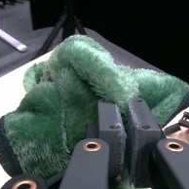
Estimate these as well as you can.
[request] From where the camera is, is the green cloth at x=85, y=94 the more distant one compared to the surface at x=16, y=61? Answer yes or no.
[reply] No.
[request] Checking: how far is the surface at x=21, y=21 from my camera right now in centimetres?
[reply] It's 203cm away.
[request] Not the pixel distance, the real one: how far is the surface at x=117, y=23 from the green cloth at x=85, y=94 in centimetres?
[reply] I get 110cm.
[request] Give the depth of the surface at x=145, y=13 relative to the camera. In centimetres, please.
[reply] I'd estimate 98cm.
[request] Please tell me whether the surface at x=117, y=23 or the surface at x=23, y=7 is farther from the camera.
[reply] The surface at x=23, y=7 is the more distant one.
